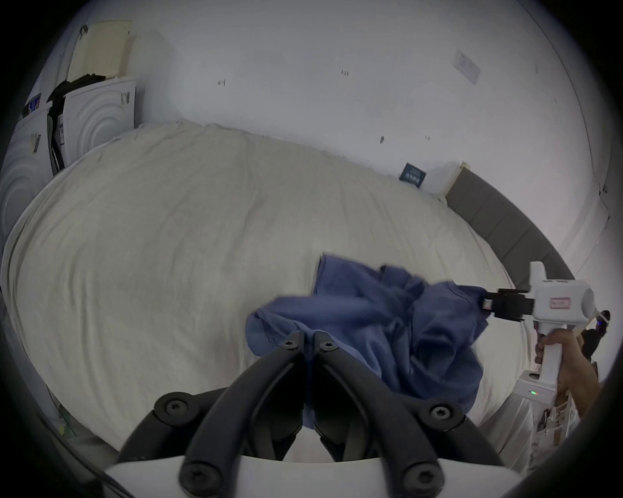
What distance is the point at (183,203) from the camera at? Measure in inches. Roughly 11.6 in from the viewpoint.
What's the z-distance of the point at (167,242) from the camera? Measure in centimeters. 23.0 cm from the camera.
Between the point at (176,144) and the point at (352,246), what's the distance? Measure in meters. Around 0.680 m.
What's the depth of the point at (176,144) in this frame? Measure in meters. The point at (176,144) sits about 0.483 m away.
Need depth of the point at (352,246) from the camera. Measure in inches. Around 14.2 in.
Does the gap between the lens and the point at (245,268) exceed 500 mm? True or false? False.
